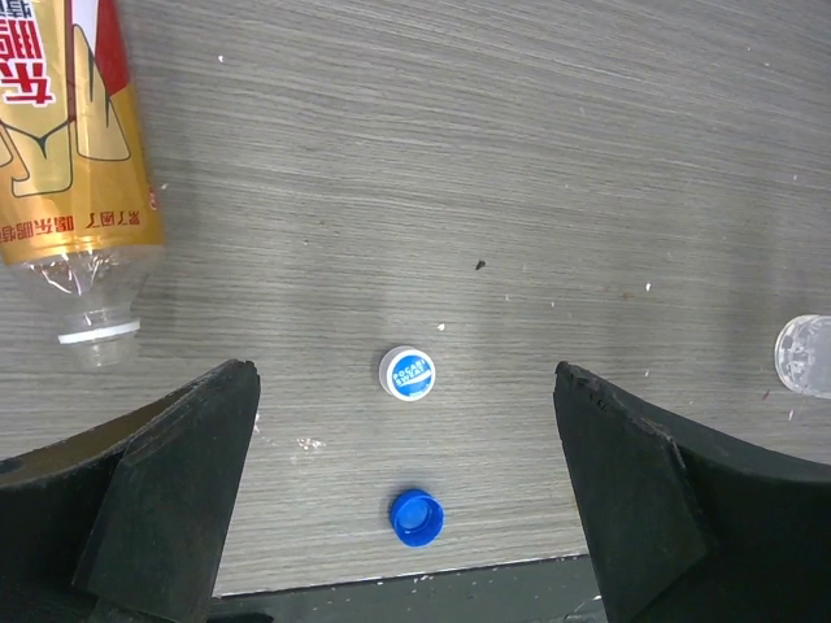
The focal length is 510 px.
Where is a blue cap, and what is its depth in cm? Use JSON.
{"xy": [417, 515], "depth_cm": 30.4}
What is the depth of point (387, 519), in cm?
30.2
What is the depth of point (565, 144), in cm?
33.2
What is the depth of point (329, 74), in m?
0.28
